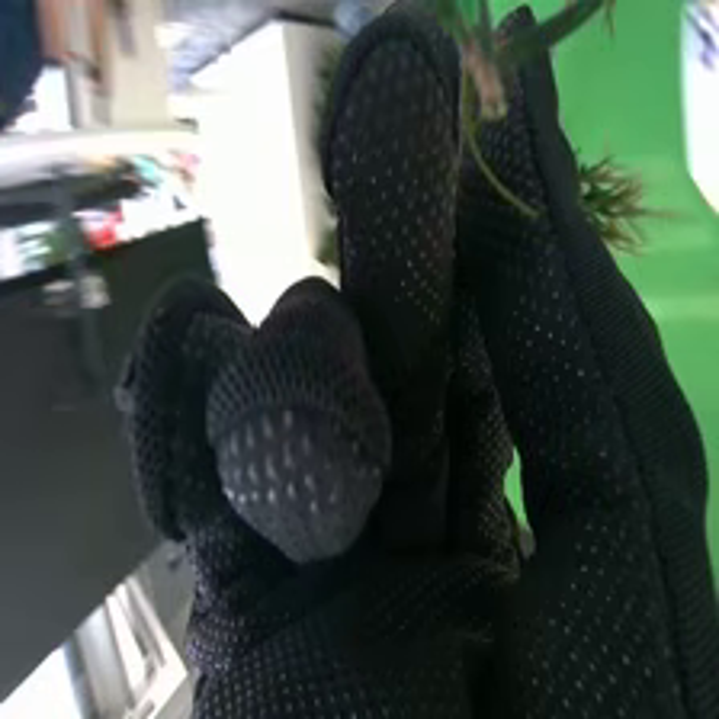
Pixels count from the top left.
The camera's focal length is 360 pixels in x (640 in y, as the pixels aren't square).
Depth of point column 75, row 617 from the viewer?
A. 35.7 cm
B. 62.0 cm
B
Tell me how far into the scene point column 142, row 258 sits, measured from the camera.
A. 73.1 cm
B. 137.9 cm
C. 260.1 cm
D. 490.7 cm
A
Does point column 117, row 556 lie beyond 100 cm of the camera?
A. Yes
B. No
B
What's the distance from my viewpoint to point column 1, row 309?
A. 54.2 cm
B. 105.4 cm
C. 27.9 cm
A
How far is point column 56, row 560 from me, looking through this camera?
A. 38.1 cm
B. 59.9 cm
B
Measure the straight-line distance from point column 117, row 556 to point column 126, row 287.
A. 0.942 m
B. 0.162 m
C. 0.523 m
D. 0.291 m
D
